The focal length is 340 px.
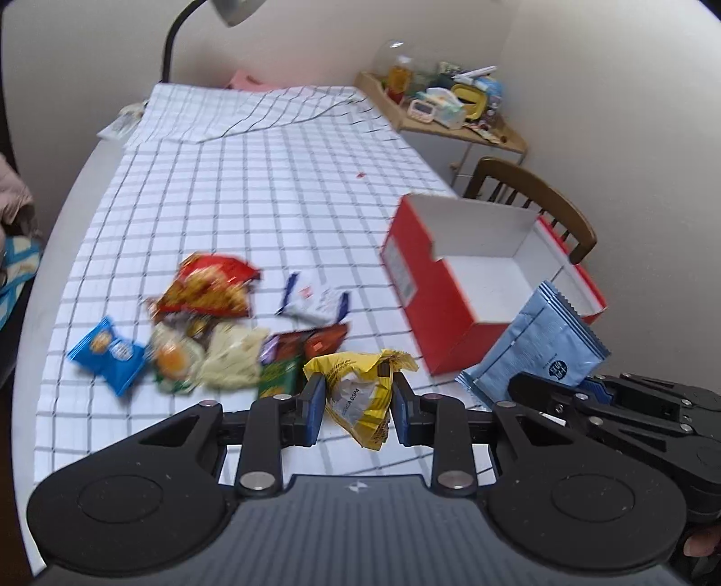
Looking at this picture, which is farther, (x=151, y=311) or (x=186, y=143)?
(x=186, y=143)

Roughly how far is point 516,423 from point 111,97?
3.944ft

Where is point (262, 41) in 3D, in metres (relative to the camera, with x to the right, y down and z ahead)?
(-0.293, -0.799, 0.781)

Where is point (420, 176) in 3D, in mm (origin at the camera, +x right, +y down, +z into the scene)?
(140, -277, 709)

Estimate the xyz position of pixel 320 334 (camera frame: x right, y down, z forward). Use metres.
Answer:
(-0.036, 0.032, 0.326)

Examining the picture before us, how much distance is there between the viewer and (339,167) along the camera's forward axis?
2.136 ft

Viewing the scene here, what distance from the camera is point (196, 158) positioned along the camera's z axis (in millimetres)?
561

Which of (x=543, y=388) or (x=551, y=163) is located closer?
(x=543, y=388)

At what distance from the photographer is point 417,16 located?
0.85 metres

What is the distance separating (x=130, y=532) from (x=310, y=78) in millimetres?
1204

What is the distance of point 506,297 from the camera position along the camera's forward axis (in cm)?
51.1

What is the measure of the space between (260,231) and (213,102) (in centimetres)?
55.0

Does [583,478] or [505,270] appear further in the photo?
[505,270]

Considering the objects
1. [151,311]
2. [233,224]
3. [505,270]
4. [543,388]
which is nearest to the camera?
[543,388]

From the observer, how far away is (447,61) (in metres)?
1.03

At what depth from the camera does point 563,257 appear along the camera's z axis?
0.47 metres

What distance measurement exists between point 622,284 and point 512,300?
694 mm

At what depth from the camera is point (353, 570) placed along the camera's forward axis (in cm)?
3.8

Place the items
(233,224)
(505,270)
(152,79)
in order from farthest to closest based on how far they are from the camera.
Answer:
(152,79), (505,270), (233,224)

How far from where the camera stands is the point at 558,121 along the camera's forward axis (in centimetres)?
92.9

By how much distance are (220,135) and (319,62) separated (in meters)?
0.54

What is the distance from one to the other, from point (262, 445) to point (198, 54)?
1.12 m

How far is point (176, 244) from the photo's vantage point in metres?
0.41
